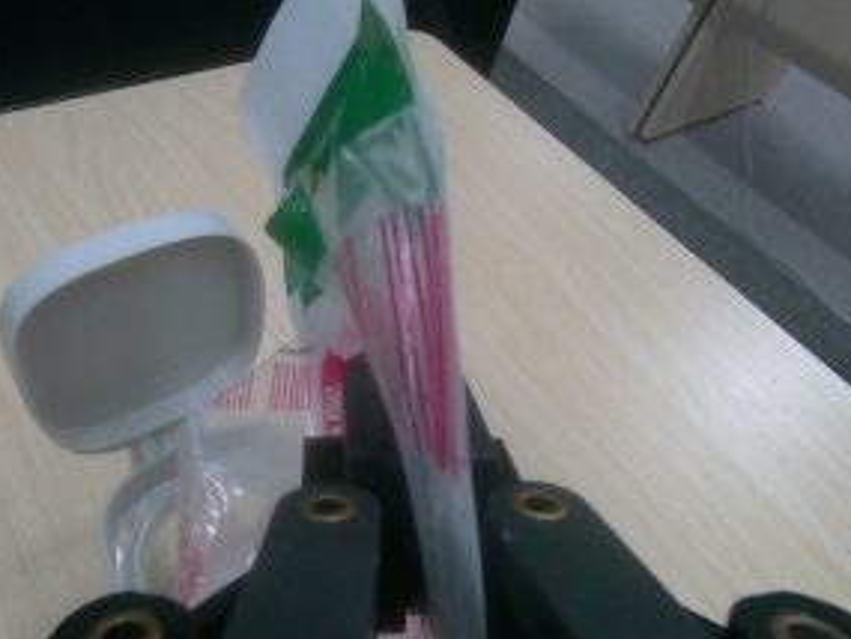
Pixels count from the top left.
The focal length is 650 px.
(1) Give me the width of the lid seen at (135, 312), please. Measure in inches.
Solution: 2.9 in or so.
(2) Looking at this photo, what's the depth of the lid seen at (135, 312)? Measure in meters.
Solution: Maybe 0.178 m.
